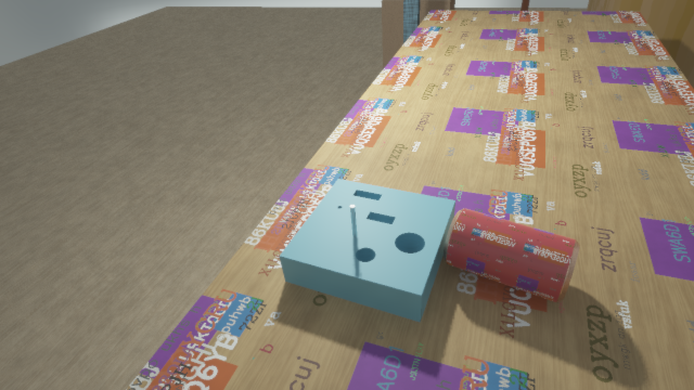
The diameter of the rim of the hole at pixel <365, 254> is 2.2 cm.
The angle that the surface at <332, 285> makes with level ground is 90°.
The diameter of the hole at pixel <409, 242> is 3.3 cm.
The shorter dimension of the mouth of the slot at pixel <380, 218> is 1.4 cm.
